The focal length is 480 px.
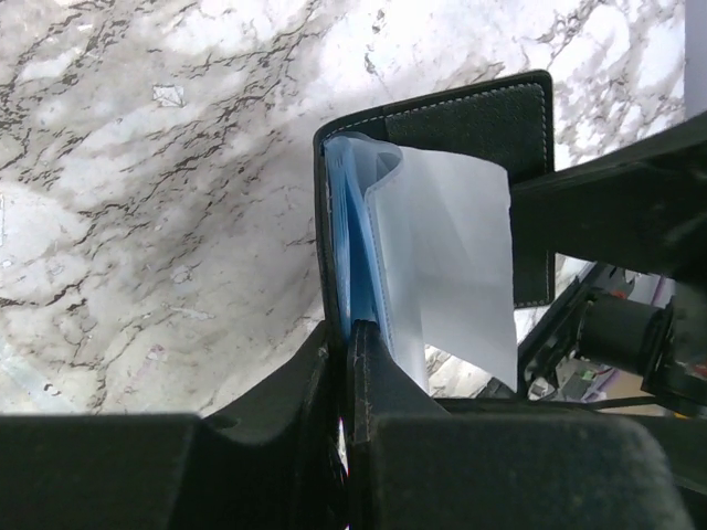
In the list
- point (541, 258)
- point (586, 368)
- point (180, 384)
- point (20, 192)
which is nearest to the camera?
point (20, 192)

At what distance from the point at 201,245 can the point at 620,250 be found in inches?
6.35

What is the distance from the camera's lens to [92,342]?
0.590 ft

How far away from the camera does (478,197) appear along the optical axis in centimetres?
17.0

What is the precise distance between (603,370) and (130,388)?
0.465 metres

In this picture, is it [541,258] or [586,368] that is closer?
[541,258]

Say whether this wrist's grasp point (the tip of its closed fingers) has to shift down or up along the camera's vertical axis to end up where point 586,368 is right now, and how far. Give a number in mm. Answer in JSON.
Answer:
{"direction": "down", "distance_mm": 81}

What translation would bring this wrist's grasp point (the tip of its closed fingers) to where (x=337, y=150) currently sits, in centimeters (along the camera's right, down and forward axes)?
(-0.2, -5.8, 0.8)

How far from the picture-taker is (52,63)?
155mm

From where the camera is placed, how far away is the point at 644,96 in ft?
1.426

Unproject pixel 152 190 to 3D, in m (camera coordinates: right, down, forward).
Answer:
(-0.075, -0.028, 0.182)

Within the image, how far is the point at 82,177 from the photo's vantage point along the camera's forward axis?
0.167 metres

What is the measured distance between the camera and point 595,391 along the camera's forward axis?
0.497 m

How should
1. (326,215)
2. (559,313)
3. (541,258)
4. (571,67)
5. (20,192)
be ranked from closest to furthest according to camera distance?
(326,215), (20,192), (541,258), (571,67), (559,313)

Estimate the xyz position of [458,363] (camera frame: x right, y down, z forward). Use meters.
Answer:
(0.074, 0.070, 0.334)

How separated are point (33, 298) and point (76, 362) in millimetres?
28

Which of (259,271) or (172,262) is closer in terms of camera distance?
(172,262)

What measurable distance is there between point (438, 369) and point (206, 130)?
0.212 metres

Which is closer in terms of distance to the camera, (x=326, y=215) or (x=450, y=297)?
(x=326, y=215)

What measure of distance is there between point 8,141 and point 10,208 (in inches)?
0.82

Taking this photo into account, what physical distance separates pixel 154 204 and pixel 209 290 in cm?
4.2

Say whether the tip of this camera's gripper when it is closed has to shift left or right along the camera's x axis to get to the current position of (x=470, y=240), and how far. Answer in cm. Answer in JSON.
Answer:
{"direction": "right", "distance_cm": 4.5}

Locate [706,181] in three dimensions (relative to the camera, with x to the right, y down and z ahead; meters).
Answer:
(0.107, -0.025, 0.141)

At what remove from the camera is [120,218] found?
177 millimetres

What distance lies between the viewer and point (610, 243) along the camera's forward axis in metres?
0.168

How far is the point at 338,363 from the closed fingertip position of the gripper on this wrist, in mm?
37

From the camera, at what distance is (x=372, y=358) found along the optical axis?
108 millimetres
